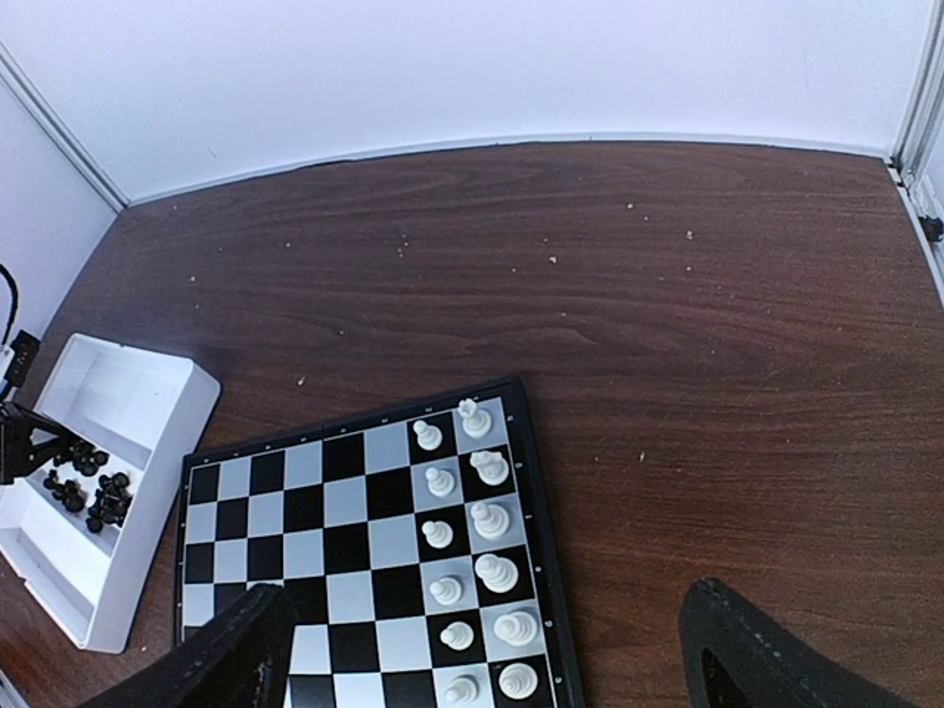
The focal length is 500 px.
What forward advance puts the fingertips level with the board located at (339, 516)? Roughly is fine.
Approximately 17 cm
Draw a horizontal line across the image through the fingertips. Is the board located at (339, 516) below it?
No
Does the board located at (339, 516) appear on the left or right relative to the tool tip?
Left
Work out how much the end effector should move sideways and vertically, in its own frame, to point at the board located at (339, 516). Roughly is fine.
Left 9 cm, down 13 cm
